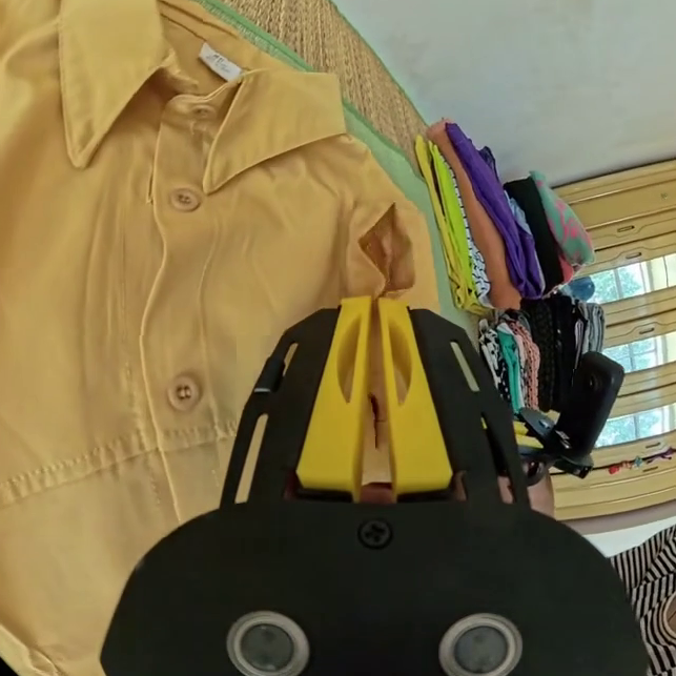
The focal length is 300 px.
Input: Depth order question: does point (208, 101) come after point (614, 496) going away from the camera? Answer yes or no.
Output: No.
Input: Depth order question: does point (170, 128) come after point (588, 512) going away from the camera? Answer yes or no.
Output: No.
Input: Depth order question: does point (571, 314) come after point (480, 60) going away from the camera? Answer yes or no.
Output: Yes.
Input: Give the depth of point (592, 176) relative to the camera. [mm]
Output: 987 millimeters.
